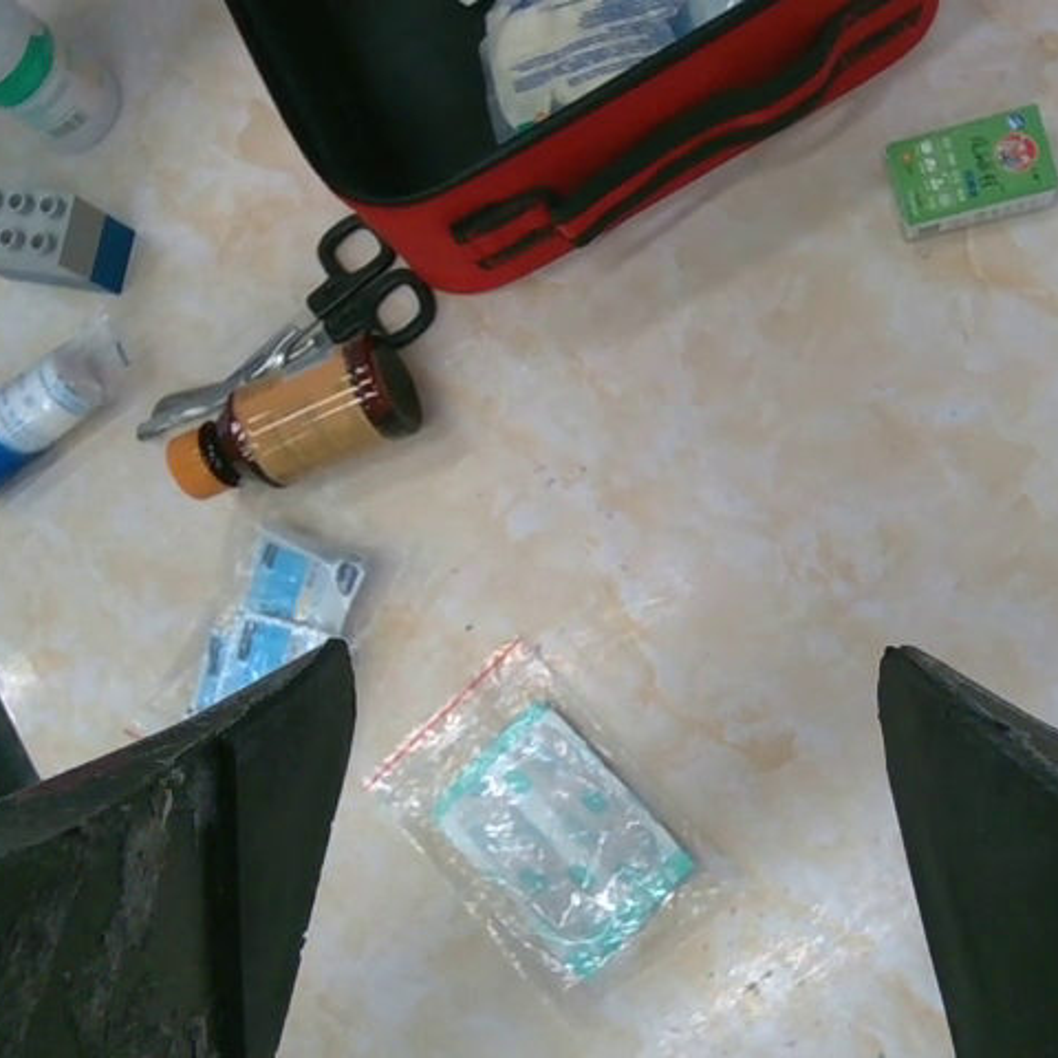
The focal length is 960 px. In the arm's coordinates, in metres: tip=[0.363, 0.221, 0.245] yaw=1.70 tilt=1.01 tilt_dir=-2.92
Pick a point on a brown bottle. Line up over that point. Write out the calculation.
Brown bottle: at (325, 413)
Where the gripper would land: (709, 668)
Error right in the image ~ -0.145 m
Error up in the image ~ 0.096 m
Image right, in the arm's axes = (cos(yaw), sin(yaw)) = (cos(1.70), sin(1.70)) = (-0.129, 0.992)
Image up, in the arm's axes = (-sin(yaw), cos(yaw)) = (-0.992, -0.129)
Move = error right * image right + error up * image up = -0.145 * (-0.129, 0.992) + 0.096 * (-0.992, -0.129) = (-0.077, -0.156) m
New position = tip + move = (0.363, 0.221) + (-0.077, -0.156) = (0.286, 0.065) m
Length of the move = sqrt((-0.077)**2 + (-0.156)**2) = 0.174 m
Lined up already (within 0.02 m)? 0.174 >= 0.02, so no
